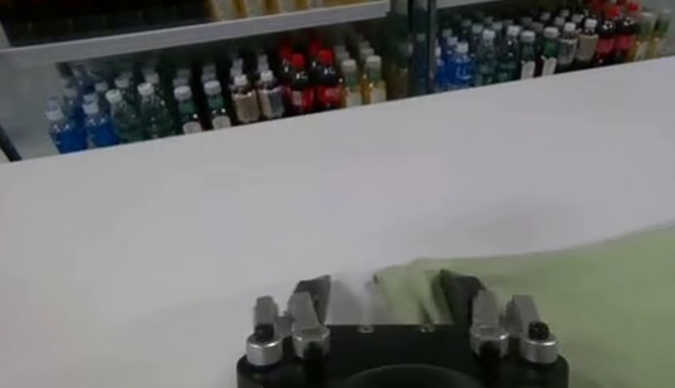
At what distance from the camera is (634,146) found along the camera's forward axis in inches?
12.76

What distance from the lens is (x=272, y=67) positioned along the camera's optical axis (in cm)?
116.9

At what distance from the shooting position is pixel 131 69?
1.170 m

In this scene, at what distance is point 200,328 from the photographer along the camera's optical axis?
22.7 cm

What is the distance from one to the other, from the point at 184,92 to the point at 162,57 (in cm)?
23.0

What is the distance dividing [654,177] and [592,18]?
123.3 centimetres

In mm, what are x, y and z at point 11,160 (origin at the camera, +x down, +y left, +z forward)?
(-78, 739, 979)

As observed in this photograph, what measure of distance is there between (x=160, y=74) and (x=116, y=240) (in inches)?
38.72

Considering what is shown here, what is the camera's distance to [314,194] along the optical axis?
310 mm

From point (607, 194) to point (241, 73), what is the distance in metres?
1.005

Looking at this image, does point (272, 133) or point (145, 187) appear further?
point (272, 133)

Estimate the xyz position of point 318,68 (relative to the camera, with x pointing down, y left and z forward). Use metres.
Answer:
(-0.336, 0.049, 1.109)

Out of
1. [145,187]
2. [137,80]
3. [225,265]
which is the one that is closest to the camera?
[225,265]

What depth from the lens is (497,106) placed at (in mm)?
391

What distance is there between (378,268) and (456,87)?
3.569 feet

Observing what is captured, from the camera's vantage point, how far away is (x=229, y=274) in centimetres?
25.5

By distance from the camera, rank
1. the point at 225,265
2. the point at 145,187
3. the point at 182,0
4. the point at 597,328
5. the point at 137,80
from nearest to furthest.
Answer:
1. the point at 597,328
2. the point at 225,265
3. the point at 145,187
4. the point at 182,0
5. the point at 137,80

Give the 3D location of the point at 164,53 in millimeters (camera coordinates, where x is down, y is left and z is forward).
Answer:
(-406, 499, 1216)

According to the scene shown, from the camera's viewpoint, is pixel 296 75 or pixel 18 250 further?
pixel 296 75

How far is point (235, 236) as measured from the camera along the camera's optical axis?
0.281 metres

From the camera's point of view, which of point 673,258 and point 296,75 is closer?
point 673,258

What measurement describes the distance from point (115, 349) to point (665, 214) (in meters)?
0.343

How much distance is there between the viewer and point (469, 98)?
15.98 inches
